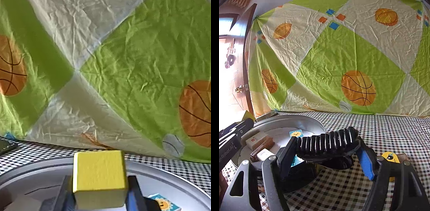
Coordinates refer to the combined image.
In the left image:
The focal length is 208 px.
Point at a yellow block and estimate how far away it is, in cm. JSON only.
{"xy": [99, 184], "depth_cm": 10.4}
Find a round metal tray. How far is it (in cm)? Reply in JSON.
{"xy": [190, 185], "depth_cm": 25.0}
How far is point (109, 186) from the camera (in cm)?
10.4
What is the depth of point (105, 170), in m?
0.11
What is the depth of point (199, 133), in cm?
45.7
